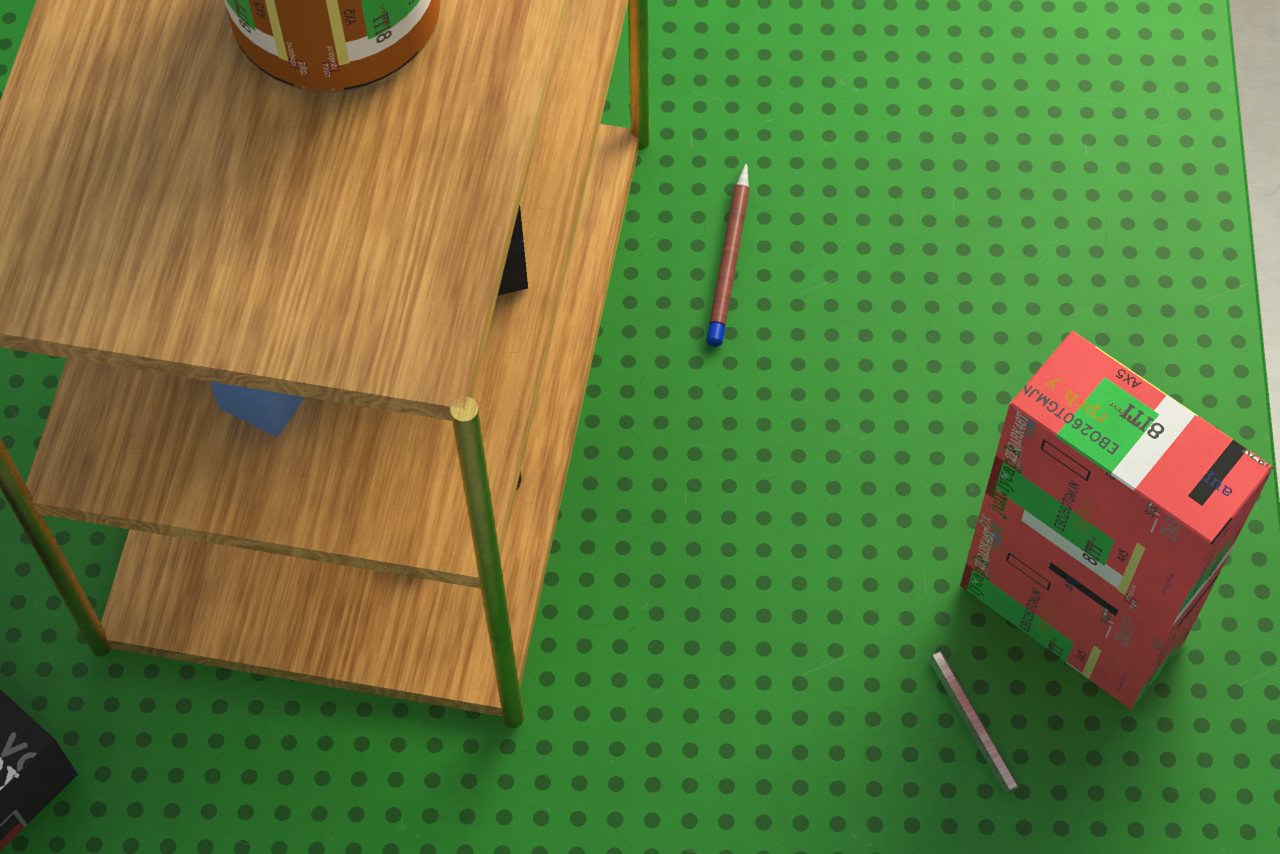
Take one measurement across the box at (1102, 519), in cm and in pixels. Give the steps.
True span: about 10.7 cm
Opposite edges: (997, 449), (1209, 592)
Span in pixels = sqrt((1209 - 997)^2 + (592 - 449)^2) = 256 px
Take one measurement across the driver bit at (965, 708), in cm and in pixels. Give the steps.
True span: about 6.8 cm
Opposite edges: (934, 654), (1013, 791)
Span in pixels = sqrt((1013 - 934)^2 + (791 - 654)^2) = 158 px
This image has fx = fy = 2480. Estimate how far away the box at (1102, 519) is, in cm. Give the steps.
Distance = focal length * true span / span in pixels = 2480 * 10.7 / 256 = 103.7 cm
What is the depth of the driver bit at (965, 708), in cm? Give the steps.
Distance = focal length * true span / span in pixels = 2480 * 6.8 / 158 = 106.7 cm
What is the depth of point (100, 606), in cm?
109.2
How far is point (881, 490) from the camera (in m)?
1.114
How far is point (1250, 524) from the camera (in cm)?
110.5
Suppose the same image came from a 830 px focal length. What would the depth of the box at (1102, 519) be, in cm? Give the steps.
Distance = focal length * true span / span in pixels = 830 * 10.7 / 256 = 34.7 cm
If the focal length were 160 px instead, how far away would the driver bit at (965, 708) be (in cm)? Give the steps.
Distance = focal length * true span / span in pixels = 160 * 6.8 / 158 = 6.9 cm
